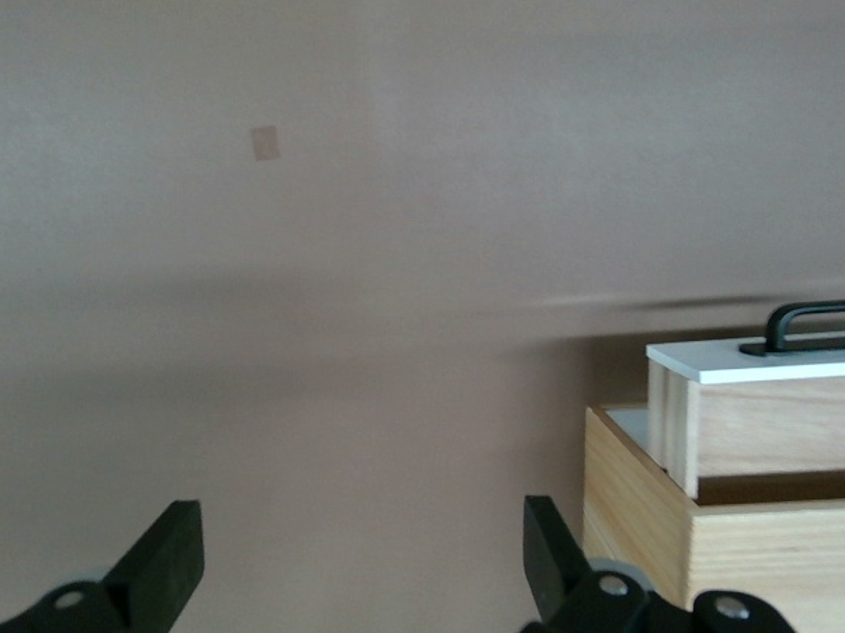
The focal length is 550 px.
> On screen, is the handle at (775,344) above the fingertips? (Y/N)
Y
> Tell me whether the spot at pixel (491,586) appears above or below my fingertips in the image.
below
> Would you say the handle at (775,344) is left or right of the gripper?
right
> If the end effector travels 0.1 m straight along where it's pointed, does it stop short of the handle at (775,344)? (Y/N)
Y
